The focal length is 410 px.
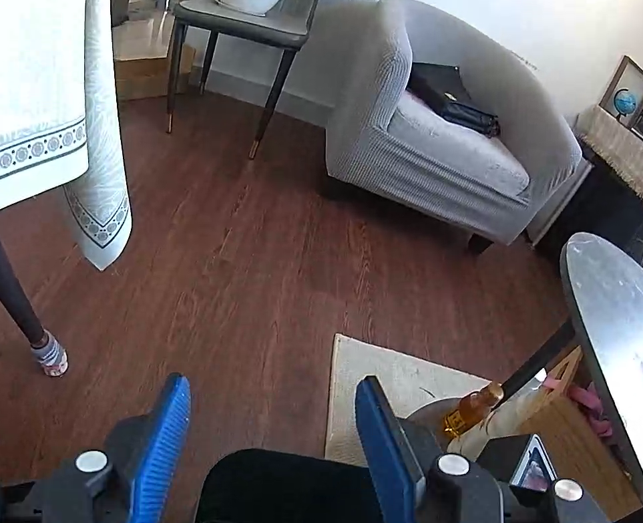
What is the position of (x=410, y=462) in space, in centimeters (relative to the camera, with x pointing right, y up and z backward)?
(2.0, -4.2, -7.9)

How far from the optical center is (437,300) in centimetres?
111.9

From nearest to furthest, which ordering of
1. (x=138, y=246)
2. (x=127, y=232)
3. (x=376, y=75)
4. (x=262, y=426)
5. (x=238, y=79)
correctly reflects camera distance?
(x=127, y=232) < (x=262, y=426) < (x=138, y=246) < (x=376, y=75) < (x=238, y=79)

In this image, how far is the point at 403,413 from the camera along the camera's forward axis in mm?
796

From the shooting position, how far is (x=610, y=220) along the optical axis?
1.515m

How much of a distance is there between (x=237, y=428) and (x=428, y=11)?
1447 millimetres

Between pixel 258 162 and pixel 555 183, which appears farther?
pixel 258 162

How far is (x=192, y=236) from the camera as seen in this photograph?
0.945 m

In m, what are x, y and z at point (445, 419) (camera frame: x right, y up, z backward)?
(0.216, -0.263, -0.640)

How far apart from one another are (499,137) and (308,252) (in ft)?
2.650

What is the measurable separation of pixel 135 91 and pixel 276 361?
3.866 ft

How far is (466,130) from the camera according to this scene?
1.173 metres

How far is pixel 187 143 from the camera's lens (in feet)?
4.070

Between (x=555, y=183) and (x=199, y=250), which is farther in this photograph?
(x=555, y=183)

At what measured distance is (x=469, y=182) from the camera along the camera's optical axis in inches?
44.34

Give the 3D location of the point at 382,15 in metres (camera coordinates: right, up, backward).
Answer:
(0.193, 0.700, -1.012)

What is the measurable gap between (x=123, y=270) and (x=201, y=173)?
0.456 meters

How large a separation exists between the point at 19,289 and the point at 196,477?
388 mm

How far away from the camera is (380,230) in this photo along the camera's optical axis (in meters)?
1.264

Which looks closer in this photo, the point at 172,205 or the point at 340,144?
the point at 172,205

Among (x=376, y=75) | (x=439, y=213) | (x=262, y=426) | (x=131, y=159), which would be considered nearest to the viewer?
(x=262, y=426)

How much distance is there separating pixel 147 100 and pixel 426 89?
102.0 centimetres

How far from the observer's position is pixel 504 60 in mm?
1293
